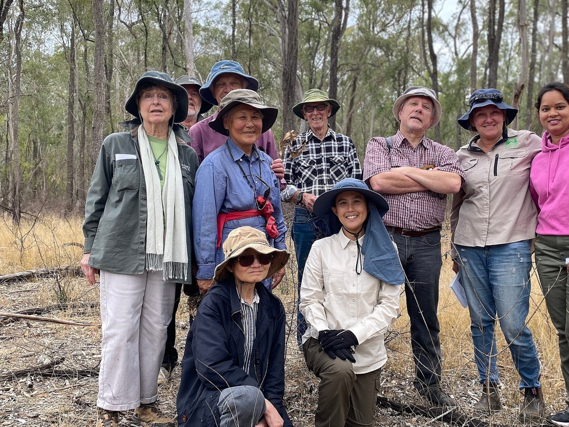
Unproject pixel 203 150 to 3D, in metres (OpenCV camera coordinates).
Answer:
(-0.60, -0.47, 3.72)

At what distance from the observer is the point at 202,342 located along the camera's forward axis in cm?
253

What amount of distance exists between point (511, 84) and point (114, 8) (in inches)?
699

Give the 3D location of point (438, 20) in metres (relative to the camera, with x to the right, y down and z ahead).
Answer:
(7.60, -9.49, 23.31)

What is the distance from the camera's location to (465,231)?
3.25 metres

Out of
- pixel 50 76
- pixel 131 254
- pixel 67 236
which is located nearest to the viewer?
pixel 131 254

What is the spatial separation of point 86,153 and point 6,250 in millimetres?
19884

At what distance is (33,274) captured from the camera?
23.2ft

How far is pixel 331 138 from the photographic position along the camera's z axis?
363 centimetres

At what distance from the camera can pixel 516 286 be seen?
302 cm

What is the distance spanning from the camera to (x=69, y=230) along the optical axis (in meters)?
11.1

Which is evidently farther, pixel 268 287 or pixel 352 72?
pixel 352 72

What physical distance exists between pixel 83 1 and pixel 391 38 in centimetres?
1279

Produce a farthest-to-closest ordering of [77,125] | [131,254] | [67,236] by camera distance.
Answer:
[77,125] > [67,236] > [131,254]

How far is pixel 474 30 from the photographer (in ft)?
58.1

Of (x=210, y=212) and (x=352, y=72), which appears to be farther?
(x=352, y=72)

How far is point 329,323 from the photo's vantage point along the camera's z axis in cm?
290

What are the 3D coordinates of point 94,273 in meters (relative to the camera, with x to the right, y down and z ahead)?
(-1.13, 0.36, 3.02)

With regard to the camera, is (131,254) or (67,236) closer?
(131,254)

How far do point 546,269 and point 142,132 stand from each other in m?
2.69

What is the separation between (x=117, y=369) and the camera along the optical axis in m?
2.92

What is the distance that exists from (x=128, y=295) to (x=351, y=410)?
1464 millimetres

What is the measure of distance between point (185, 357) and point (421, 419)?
1.63 metres
